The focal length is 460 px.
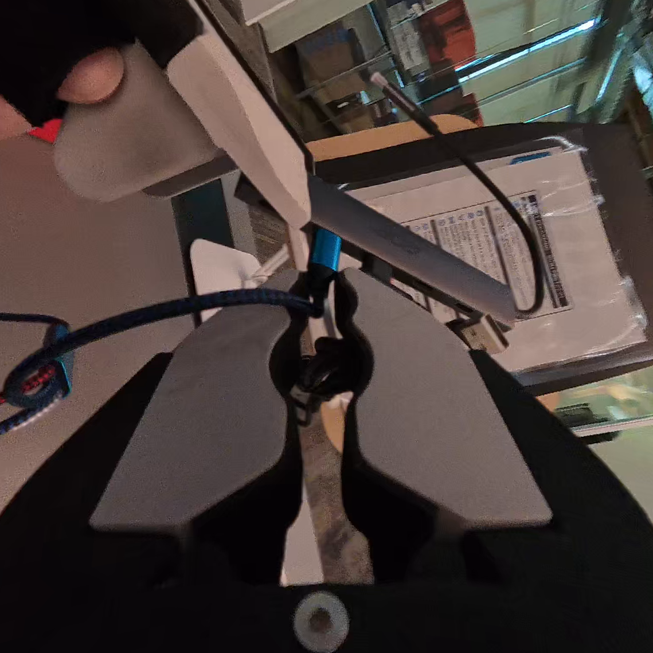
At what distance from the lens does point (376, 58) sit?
11.307ft

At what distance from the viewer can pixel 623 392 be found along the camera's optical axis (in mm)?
4642

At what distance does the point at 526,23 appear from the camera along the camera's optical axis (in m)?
4.503

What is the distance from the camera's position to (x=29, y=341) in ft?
1.073

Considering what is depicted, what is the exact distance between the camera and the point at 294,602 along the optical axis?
0.054 m

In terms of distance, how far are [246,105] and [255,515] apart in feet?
0.319

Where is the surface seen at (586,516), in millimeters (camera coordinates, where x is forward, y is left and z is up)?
(66, -36, -26)

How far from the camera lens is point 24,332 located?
1.064 ft

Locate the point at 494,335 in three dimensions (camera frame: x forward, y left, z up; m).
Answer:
(0.183, -0.067, -0.003)

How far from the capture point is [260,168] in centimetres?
12.4

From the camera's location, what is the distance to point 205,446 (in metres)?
0.076

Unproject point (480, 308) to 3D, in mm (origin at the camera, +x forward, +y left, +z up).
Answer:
(162, -54, 7)

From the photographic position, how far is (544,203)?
1.527 feet
